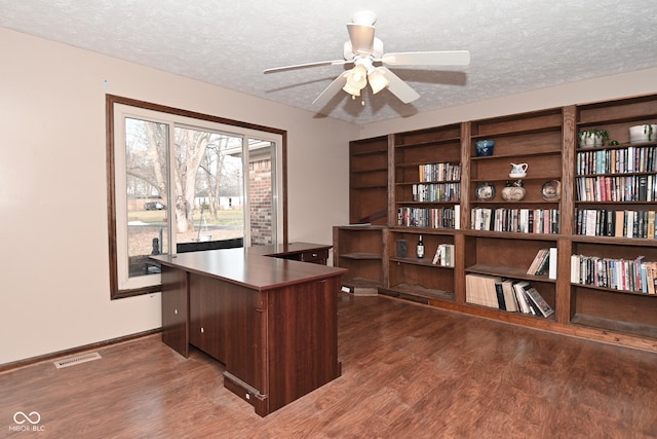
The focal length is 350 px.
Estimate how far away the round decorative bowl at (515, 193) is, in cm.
398.6
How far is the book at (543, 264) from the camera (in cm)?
375.0
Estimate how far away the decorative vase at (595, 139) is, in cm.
345.5
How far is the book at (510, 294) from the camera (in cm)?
387.3
